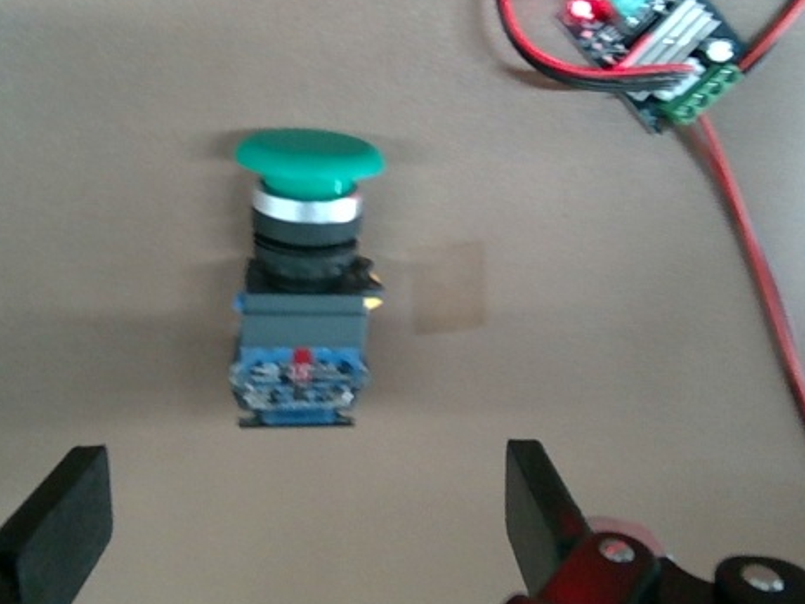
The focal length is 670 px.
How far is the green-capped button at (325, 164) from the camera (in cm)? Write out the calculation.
True size ≈ 3.6 cm
Edges: (242, 164), (382, 164)
Apparent size = 382 - 242 = 140 px
Distance = focal length × true size / apparent size = 670 × 3.6 / 140 = 17.2 cm
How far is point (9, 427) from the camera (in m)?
0.20
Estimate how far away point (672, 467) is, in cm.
23.6
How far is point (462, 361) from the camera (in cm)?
21.5
